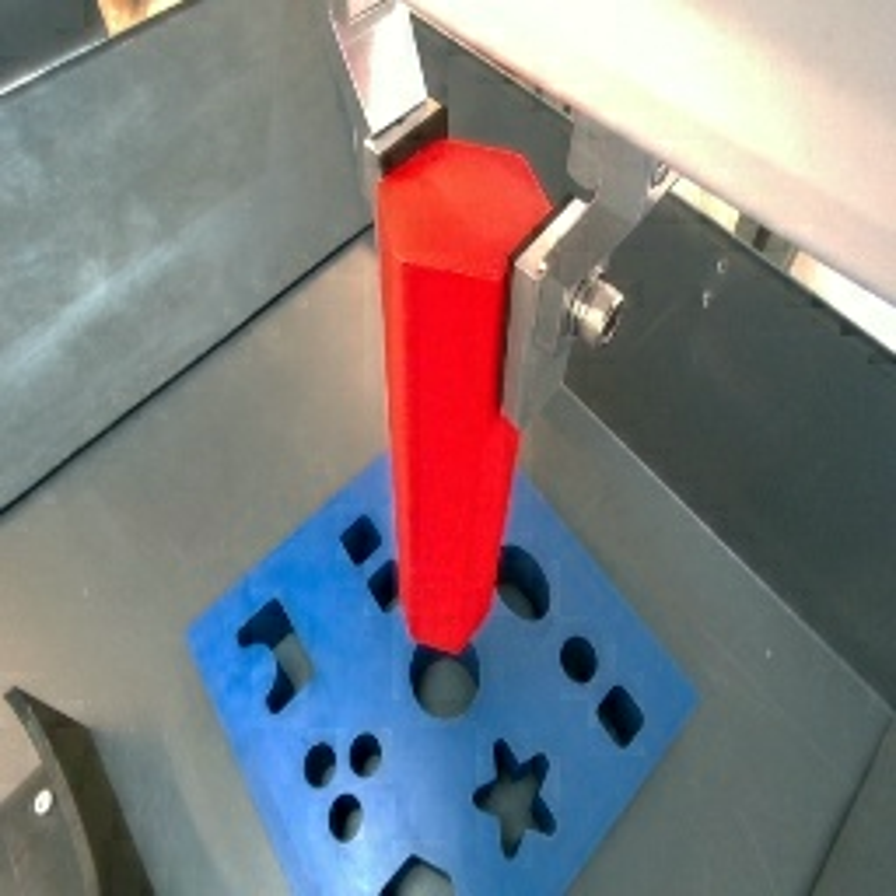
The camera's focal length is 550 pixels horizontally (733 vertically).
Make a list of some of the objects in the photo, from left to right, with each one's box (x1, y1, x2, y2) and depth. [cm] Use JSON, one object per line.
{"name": "black plastic bracket", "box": [0, 690, 154, 896], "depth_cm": 34.2}
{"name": "blue shape sorting board", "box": [189, 458, 696, 896], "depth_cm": 34.2}

